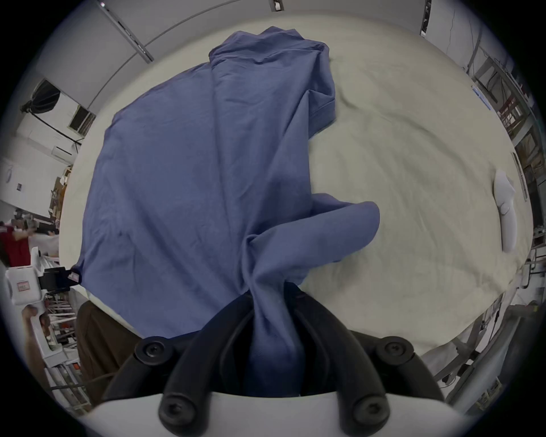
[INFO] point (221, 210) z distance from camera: 18.4 cm
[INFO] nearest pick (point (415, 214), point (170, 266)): point (415, 214)
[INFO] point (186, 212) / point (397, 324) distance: 26.3 cm
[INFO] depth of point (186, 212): 19.0 cm
